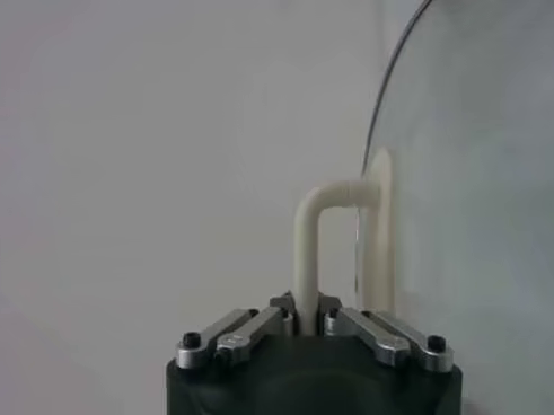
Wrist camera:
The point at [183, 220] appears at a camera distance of 21.8 in.
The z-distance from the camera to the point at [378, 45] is 22.1 in.
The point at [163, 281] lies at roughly 21.8 in from the camera.
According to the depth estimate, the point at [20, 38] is 21.5 in from the camera.
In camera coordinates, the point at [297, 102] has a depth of 21.9 in.
